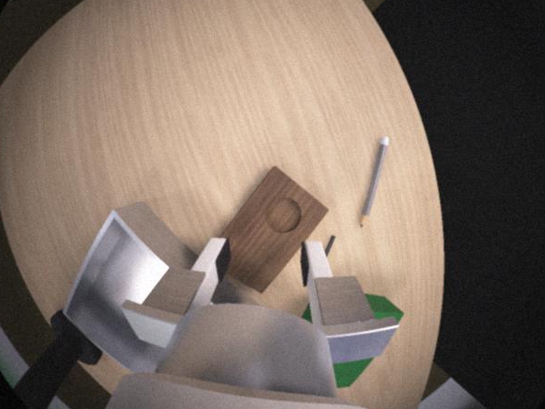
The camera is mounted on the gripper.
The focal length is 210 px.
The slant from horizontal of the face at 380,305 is 90 deg.
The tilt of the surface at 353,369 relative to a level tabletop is 0 deg.
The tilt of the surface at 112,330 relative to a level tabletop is 90 deg.
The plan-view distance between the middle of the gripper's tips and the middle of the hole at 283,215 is 2.6 centimeters.
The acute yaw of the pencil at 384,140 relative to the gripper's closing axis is 74 deg.
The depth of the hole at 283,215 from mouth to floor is 0.5 centimeters.
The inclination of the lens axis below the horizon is 79 deg.
